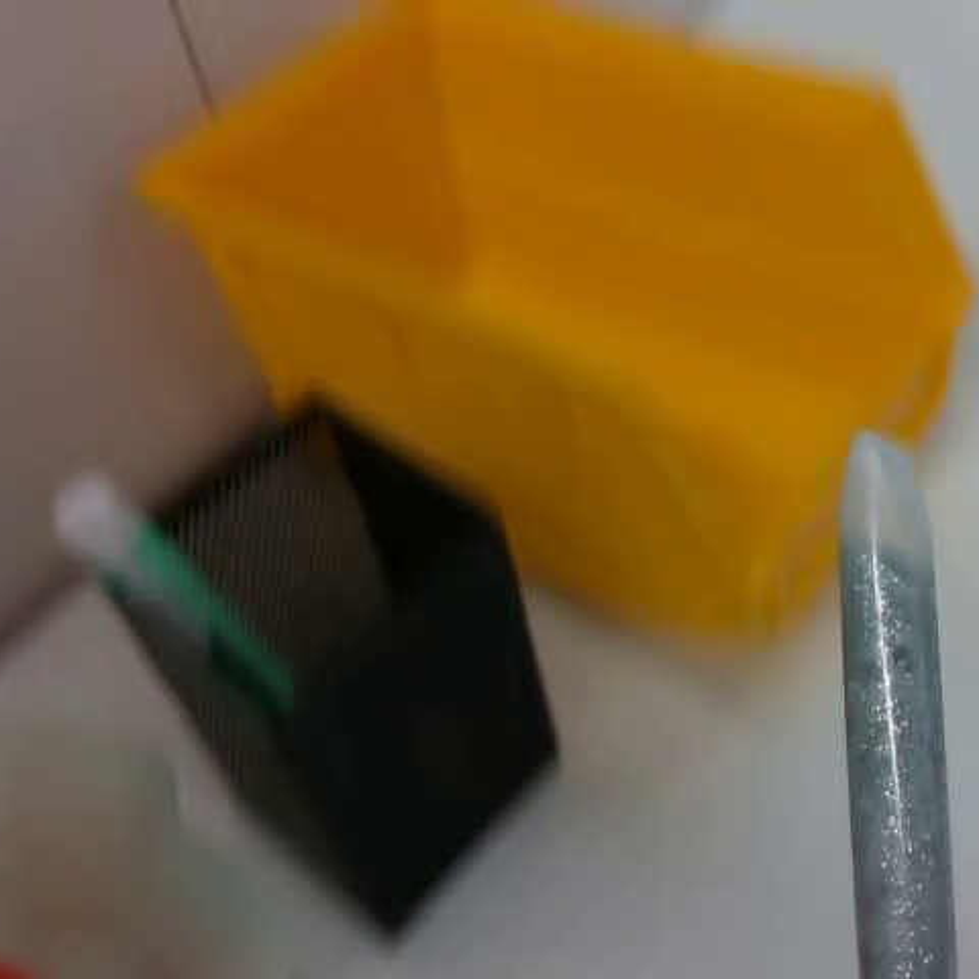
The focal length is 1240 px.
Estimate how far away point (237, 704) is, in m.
0.28
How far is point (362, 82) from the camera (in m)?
0.43
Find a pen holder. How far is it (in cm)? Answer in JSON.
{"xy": [376, 694], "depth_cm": 28.9}
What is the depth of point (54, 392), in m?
0.42
